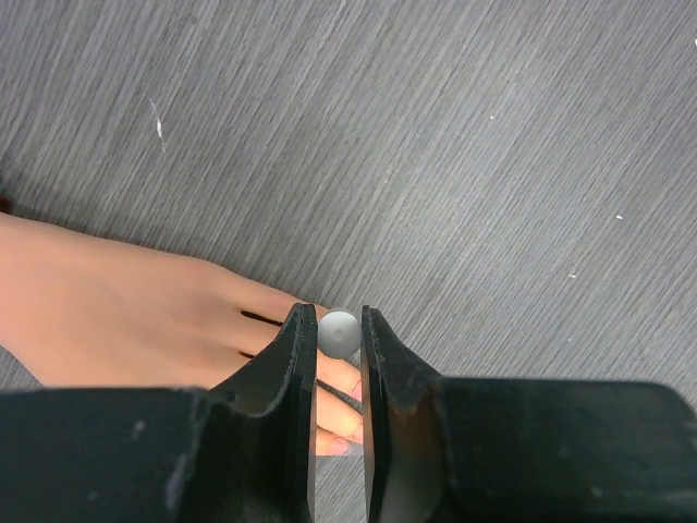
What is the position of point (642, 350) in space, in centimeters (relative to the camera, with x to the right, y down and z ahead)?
(14.8, 4.4, 21.4)

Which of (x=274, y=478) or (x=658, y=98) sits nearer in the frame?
(x=274, y=478)

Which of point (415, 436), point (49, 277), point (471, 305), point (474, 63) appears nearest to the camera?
point (415, 436)

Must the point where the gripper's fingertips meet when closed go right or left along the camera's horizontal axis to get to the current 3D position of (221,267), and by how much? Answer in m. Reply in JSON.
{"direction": "left", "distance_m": 0.053}

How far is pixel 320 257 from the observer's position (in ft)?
0.650

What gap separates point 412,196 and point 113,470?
0.176 meters

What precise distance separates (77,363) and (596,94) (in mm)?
245

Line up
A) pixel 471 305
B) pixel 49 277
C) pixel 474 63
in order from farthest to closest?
pixel 471 305 → pixel 474 63 → pixel 49 277

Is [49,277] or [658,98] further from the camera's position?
[658,98]

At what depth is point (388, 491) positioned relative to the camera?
0.068m

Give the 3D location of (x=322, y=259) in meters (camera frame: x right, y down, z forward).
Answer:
(-0.012, -0.002, 0.198)

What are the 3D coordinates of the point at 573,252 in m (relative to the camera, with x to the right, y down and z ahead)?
(0.106, -0.005, 0.202)

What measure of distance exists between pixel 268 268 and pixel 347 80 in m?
0.090

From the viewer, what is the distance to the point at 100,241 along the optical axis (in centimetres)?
17.5

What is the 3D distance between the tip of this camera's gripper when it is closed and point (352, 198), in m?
0.065

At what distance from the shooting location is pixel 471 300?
0.672 feet

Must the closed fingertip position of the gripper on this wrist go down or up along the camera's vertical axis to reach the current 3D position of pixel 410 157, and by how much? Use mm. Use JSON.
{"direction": "up", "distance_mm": 66}

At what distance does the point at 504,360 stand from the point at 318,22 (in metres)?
0.177

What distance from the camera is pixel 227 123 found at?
185 millimetres

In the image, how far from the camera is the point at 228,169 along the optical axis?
0.619 ft

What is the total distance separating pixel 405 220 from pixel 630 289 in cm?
11.7

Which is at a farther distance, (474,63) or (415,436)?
(474,63)

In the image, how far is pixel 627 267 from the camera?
205 mm

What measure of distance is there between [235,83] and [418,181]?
0.295 ft

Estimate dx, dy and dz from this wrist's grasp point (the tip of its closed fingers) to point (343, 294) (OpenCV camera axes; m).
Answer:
(0.001, -0.004, 0.053)

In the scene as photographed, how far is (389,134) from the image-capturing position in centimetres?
18.8

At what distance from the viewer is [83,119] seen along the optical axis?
0.182 metres
